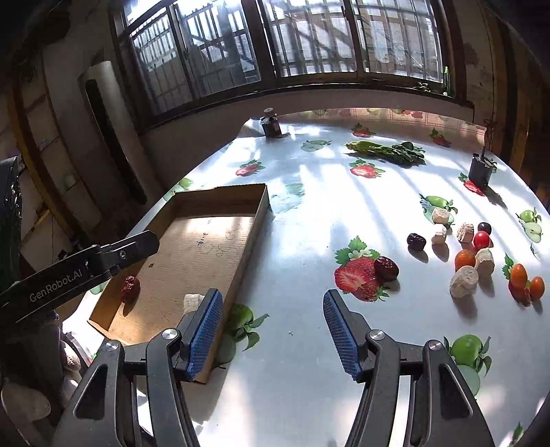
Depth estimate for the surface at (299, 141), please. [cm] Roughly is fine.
56 cm.

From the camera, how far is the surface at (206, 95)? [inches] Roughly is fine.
53 in.

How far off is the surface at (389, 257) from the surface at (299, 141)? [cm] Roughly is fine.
45 cm.

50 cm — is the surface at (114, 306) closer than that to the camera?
Yes.

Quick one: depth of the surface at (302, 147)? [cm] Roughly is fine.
52 cm.

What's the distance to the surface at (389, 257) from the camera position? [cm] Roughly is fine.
23 cm.

